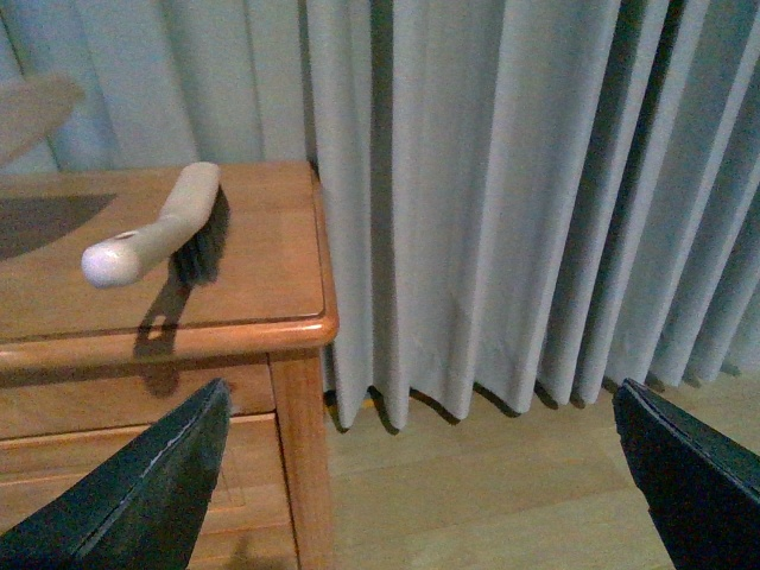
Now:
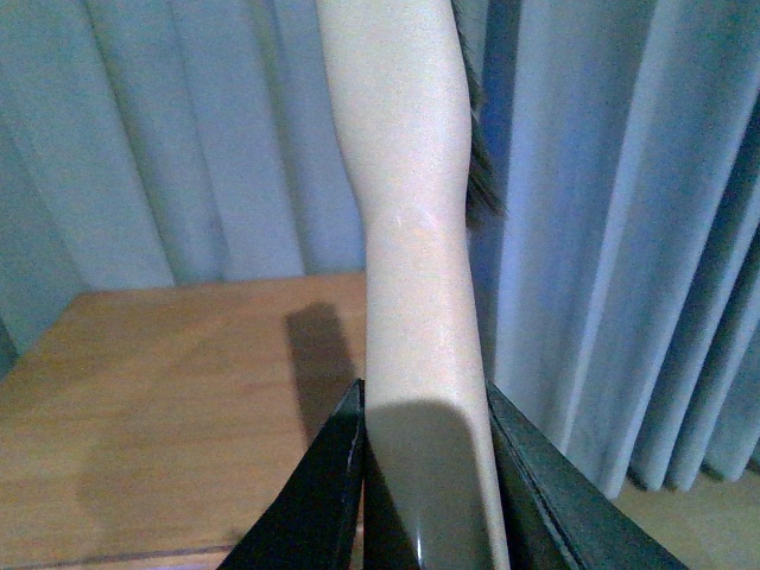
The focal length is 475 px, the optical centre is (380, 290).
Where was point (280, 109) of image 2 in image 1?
out of view
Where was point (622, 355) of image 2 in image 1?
[530, 253]
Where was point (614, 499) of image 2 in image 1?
[524, 413]
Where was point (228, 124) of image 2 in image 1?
out of view
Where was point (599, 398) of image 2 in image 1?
[508, 301]
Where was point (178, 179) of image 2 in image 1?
out of view
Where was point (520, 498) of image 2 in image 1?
on the gripper
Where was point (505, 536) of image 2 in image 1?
on the gripper
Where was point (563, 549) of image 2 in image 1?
on the gripper
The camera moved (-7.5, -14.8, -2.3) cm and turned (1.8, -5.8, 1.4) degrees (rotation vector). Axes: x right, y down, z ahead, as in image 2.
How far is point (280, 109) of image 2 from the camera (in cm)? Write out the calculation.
In image 1: out of view, so can't triangulate
Estimated depth ≈ 58.6 cm
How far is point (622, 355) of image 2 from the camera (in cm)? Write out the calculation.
In image 1: (530, 253)
Lens distortion: small
Without the rotation = (530, 253) rotated by (-1.8, 5.8, -1.4) degrees = (584, 262)
Parallax in y = 262 - 355 = -93 px
Pixels from centre = 262 - 290 = -28 px
Depth = (focal length × move down - pixels from centre × move ahead) / parallax = (475 × (-14.8) - (-28) × (-2.3)) / (-93) = (-7030 - 64.4) / (-93) = -7094.4 / (-93) = 76.3 cm
